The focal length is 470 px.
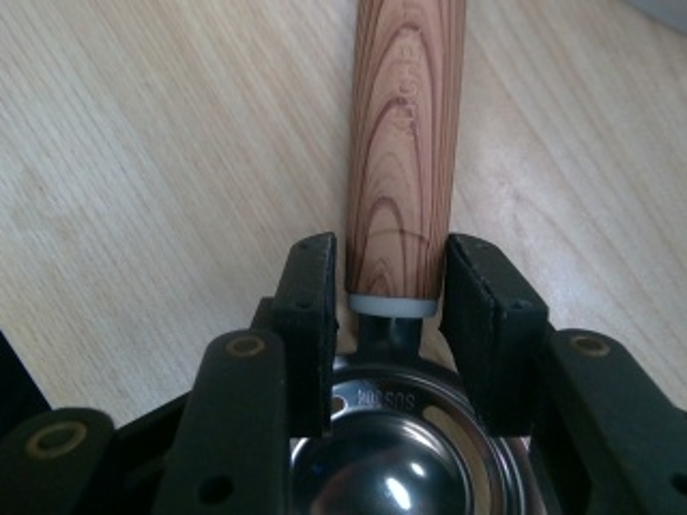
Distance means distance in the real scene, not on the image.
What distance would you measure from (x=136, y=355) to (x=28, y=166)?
5.4 centimetres

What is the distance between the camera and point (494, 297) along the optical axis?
7.4 centimetres

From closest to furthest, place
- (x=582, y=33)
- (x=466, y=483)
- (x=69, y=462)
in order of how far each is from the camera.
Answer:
(x=69, y=462)
(x=466, y=483)
(x=582, y=33)

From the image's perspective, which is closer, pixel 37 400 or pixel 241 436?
pixel 241 436

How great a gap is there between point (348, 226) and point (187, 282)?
49mm

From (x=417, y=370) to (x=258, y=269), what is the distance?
0.050 m

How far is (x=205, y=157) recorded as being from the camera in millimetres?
117

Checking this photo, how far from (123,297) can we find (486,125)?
10.1 centimetres

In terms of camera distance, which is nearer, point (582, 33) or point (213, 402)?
point (213, 402)

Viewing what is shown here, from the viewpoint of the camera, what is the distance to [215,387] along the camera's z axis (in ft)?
0.207

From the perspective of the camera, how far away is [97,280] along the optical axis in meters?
0.121

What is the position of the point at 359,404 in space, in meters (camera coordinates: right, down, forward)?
(0.003, 0.028, 0.090)

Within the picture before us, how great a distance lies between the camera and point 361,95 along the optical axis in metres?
0.090

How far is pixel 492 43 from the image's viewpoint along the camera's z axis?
0.362 feet

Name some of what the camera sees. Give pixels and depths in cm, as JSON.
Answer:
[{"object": "wood-handled metal scoop", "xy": [406, 138], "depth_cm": 8.7}]

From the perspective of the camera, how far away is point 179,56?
11.5 cm

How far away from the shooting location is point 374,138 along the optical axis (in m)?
0.088

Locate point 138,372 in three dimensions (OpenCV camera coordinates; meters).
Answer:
(-0.053, 0.030, 0.122)
